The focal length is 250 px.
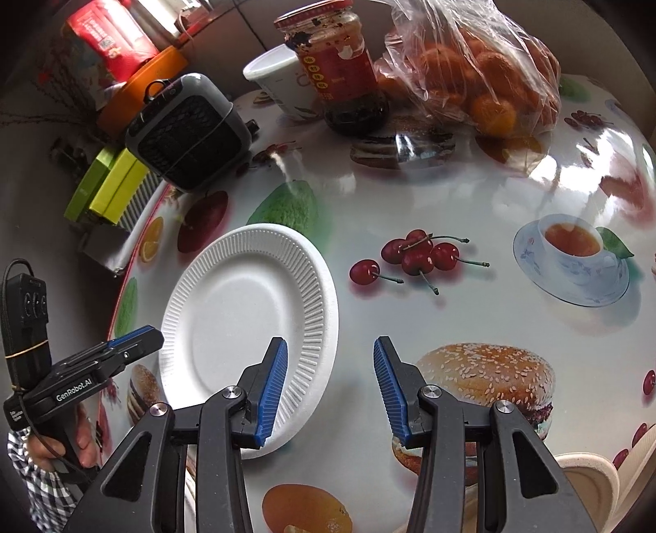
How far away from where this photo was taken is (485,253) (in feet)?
0.439

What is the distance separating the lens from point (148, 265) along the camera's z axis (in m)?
0.279

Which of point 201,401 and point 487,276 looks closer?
point 487,276

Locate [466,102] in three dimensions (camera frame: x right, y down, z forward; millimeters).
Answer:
(113, -144, 146)

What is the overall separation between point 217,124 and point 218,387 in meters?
0.251

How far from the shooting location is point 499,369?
109 mm

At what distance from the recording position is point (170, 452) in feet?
0.163

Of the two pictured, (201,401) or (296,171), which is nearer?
(201,401)

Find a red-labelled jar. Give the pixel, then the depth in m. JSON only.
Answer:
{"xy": [338, 69], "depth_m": 0.151}

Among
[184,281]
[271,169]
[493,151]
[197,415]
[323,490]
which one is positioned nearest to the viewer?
[197,415]

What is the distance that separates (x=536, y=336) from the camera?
0.104m

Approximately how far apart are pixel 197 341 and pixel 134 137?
22.1 cm

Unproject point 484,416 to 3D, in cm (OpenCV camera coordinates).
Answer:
(5.1, 4.5, 6.1)

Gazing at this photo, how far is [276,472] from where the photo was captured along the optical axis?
130 millimetres

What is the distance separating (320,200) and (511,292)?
15.5 cm

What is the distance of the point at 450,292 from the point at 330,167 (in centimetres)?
14.7

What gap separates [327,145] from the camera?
0.223m

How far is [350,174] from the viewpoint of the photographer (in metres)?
0.197

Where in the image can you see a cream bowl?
(591,479)
